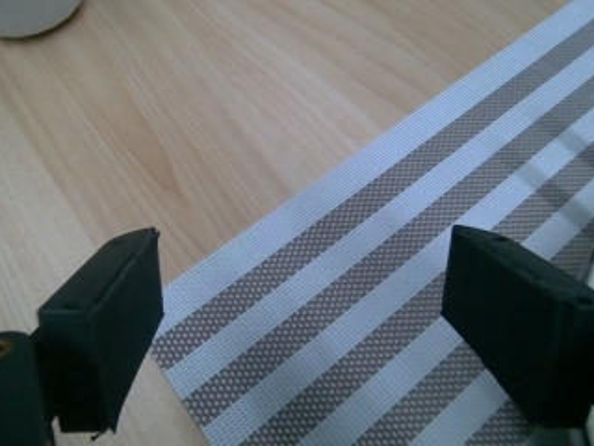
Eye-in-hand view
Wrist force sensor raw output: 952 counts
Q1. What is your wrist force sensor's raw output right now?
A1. 952 counts

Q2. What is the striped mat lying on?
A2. The striped mat is lying on the light wood-grain surface.

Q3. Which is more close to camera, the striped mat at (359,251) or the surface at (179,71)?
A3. The striped mat at (359,251), I think.

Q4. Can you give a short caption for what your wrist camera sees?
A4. A robot gripper's dark fingers above a striped mat on a wood-grain surface.

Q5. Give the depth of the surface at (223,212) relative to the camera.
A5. Maybe 0.163 m.

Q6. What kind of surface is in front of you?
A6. It is a light brown surface with a wood grain look.

